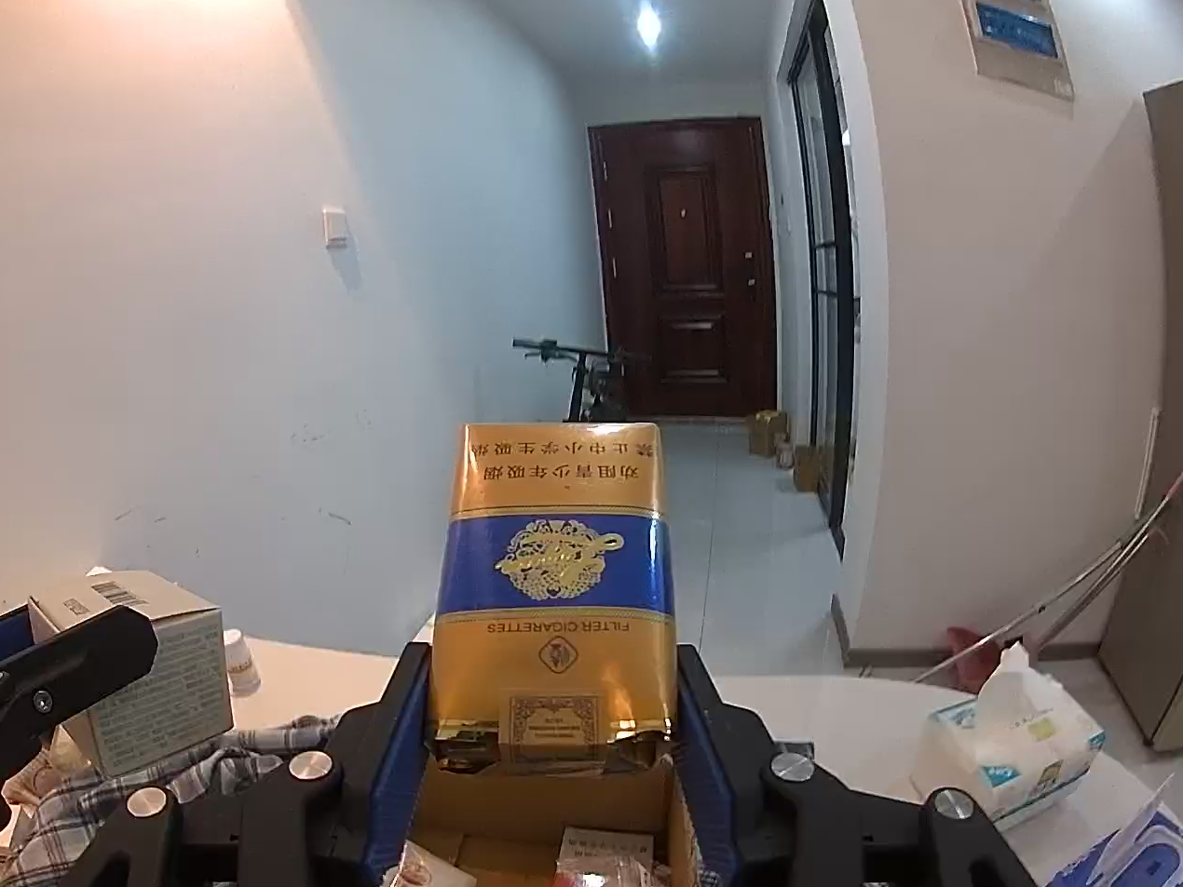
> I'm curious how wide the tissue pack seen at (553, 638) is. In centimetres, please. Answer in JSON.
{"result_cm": 4.7}
